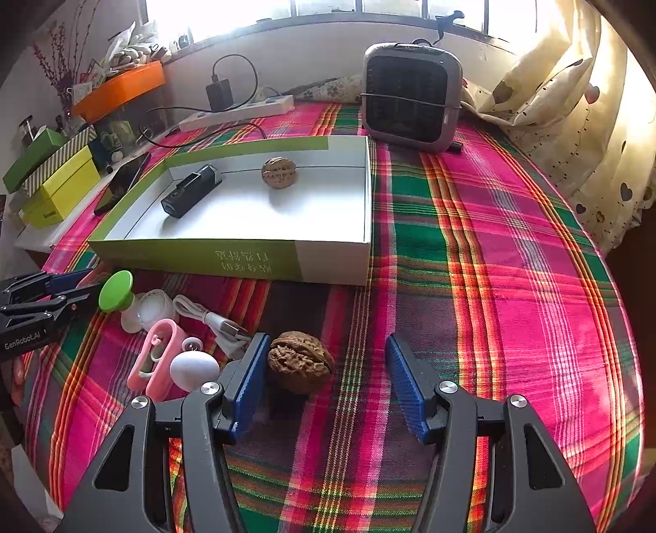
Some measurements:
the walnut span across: 3.0 centimetres.
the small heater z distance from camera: 21.4 centimetres.
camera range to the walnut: 10.2 centimetres.
